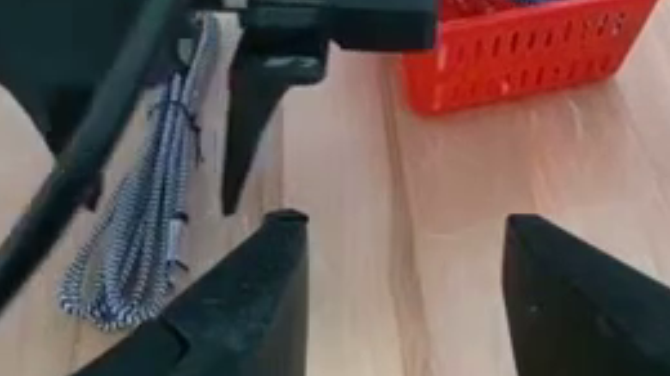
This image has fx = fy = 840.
Question: What's the camera depth reading for pixel (x=550, y=287)? (in inches)
Answer: 3 inches

Question: Pixel (x=11, y=343) to pixel (x=454, y=297), how far? (in inches)
Answer: 6 inches

Question: How far does pixel (x=369, y=194) lie from the point of view of this shot? (in inches)
Answer: 13 inches

Question: Depth comparison between pixel (x=266, y=155) and pixel (x=11, y=343): which is farther?
Answer: pixel (x=266, y=155)

Question: How far away does pixel (x=454, y=297) sit from the point where this was shot? (in inches)
Answer: 11 inches

